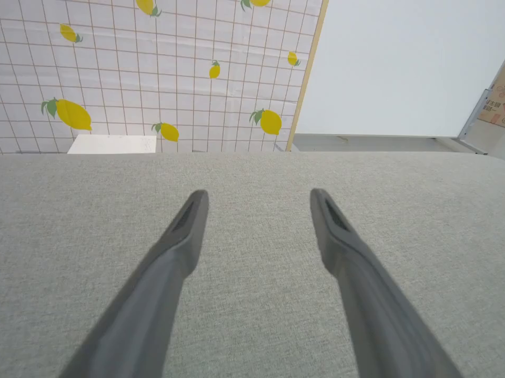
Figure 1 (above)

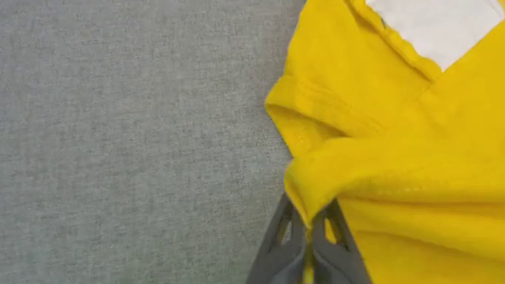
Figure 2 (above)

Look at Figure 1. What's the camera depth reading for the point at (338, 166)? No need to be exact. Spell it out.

Thirty-six centimetres

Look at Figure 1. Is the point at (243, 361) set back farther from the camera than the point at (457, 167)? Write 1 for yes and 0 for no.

0

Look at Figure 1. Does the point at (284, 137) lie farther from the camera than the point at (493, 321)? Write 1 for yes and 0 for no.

1

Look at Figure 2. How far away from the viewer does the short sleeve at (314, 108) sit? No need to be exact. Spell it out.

Fifteen centimetres

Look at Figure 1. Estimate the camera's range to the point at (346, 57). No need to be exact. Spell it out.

One hundred centimetres

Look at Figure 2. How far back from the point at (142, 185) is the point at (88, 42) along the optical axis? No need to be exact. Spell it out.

Four centimetres

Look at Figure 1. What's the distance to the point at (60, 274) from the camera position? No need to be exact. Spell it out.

Seventeen centimetres

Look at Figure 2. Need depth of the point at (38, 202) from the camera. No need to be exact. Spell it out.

Fourteen centimetres

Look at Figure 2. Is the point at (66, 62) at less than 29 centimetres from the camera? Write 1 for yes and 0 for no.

1

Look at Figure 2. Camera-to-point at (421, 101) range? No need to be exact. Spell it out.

Fifteen centimetres

